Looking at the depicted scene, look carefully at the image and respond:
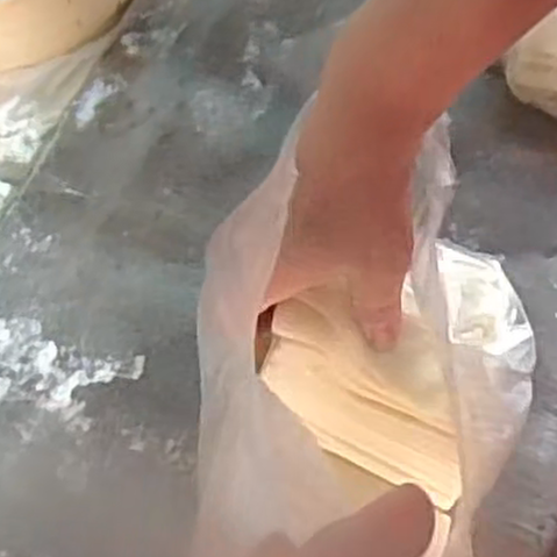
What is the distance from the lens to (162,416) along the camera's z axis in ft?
1.50

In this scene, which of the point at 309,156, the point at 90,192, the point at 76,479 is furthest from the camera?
the point at 90,192

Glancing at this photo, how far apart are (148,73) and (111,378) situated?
18.9 cm

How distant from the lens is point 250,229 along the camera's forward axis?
37.5 centimetres

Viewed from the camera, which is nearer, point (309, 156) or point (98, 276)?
point (309, 156)

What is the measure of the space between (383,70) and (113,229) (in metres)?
0.21

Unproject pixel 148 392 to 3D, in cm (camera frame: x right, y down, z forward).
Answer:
(-6.7, 5.7, 46.2)

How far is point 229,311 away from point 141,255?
0.15 metres

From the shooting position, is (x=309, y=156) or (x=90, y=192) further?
(x=90, y=192)

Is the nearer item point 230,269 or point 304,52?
point 230,269

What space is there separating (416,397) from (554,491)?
95 millimetres

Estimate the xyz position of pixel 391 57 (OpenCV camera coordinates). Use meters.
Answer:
(0.044, -0.086, 0.337)

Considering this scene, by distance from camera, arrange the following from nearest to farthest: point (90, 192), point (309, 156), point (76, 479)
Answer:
point (309, 156), point (76, 479), point (90, 192)

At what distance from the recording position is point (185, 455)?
1.482 ft

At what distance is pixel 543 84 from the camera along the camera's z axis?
490 millimetres

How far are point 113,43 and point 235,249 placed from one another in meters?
0.22

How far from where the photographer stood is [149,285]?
0.48 metres

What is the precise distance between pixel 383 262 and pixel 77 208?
21.9 centimetres

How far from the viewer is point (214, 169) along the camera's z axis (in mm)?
499

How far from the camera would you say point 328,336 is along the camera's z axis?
39.6 centimetres

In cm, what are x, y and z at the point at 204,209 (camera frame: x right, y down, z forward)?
(-4.2, -3.9, 49.2)

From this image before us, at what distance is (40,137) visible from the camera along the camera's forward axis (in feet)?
1.75

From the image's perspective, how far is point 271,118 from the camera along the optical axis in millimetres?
511
